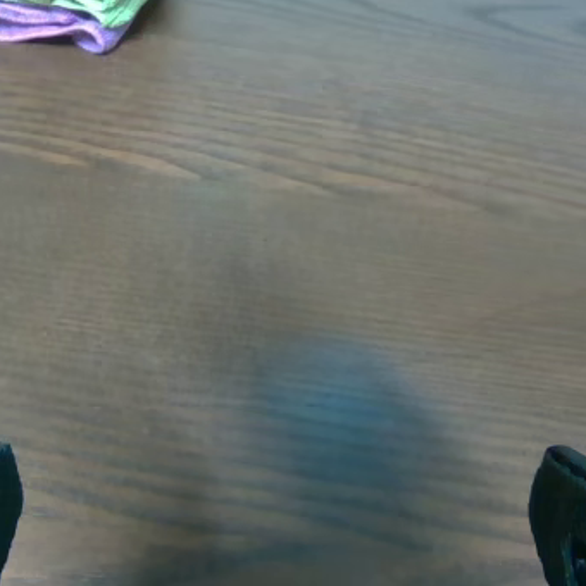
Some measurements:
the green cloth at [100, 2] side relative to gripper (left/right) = Left
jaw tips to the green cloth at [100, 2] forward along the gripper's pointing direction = 31.2 cm
